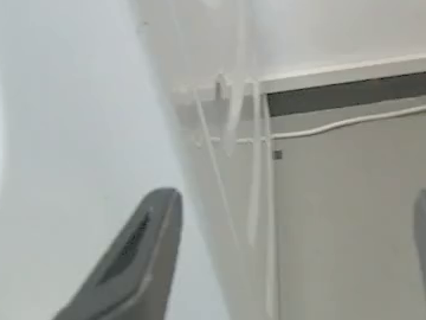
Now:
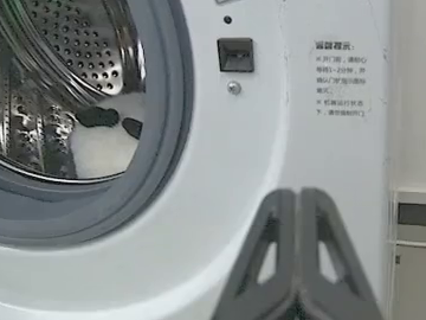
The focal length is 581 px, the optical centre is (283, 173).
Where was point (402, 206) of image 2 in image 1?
[271, 97]
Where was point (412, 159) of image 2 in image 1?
[271, 40]
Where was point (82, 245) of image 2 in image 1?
out of view
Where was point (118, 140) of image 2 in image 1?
out of view
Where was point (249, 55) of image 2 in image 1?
out of view
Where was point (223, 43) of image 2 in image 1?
out of view
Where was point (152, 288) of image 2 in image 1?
out of view
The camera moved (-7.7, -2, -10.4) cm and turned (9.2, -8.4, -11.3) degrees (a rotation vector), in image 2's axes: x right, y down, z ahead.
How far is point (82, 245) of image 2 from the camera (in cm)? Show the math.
Same point in image 1: out of view, so can't triangulate
Estimated depth ≈ 48.0 cm
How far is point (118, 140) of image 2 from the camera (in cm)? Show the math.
Same point in image 1: out of view, so can't triangulate
Estimated depth ≈ 60.0 cm
